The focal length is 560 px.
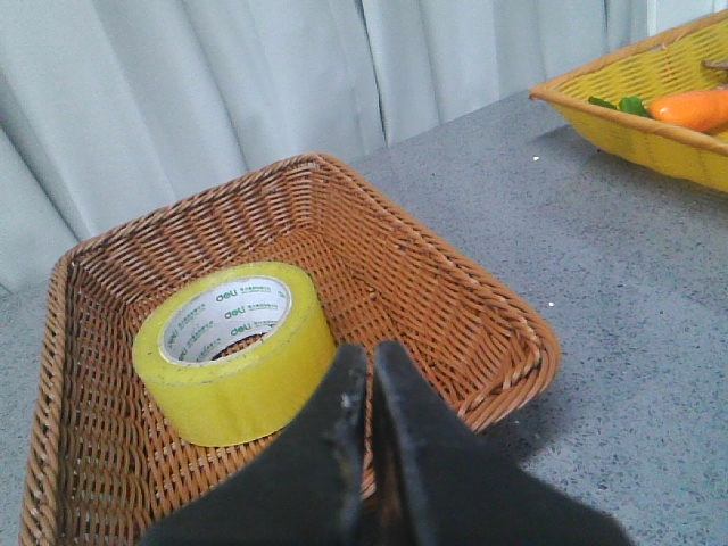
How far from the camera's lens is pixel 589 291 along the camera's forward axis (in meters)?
0.373

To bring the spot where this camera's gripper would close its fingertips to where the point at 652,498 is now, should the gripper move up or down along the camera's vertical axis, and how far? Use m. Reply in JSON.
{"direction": "down", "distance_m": 0.078}

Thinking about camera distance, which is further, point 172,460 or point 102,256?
point 102,256

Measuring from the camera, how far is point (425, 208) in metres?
0.515

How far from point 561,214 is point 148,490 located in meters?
0.352

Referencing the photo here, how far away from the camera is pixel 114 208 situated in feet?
1.772

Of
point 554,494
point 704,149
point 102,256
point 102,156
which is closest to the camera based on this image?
point 554,494

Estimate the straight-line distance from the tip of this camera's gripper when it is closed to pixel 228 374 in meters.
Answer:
0.185

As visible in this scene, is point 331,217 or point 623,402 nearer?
point 623,402

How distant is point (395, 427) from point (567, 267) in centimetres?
35.0

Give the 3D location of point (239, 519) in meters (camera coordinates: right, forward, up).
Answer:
(-0.012, 0.054, -0.026)

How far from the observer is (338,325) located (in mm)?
382

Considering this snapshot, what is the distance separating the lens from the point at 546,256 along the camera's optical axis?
1.365 feet

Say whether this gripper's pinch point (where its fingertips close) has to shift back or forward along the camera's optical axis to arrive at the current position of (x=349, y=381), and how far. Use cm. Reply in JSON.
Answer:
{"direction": "back", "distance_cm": 2.3}

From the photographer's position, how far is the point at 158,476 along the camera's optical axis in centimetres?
31.2

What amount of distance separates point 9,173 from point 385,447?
0.508 m

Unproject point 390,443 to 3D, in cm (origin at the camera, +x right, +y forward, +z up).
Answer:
(0.4, 7.8, -2.7)

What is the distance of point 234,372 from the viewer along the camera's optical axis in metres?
0.286

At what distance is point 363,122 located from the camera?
0.615m

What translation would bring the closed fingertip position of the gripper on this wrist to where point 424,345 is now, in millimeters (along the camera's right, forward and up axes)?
(37, 224, -25)

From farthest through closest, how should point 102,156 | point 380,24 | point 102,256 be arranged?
point 380,24
point 102,156
point 102,256

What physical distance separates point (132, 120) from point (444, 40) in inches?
13.68

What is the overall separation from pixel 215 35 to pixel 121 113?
117 millimetres

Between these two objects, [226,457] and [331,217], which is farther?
[331,217]

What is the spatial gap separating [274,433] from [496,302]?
0.464 feet

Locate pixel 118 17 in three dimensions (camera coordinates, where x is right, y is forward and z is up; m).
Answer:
(-0.207, 0.478, 0.196)

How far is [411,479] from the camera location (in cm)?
6.4
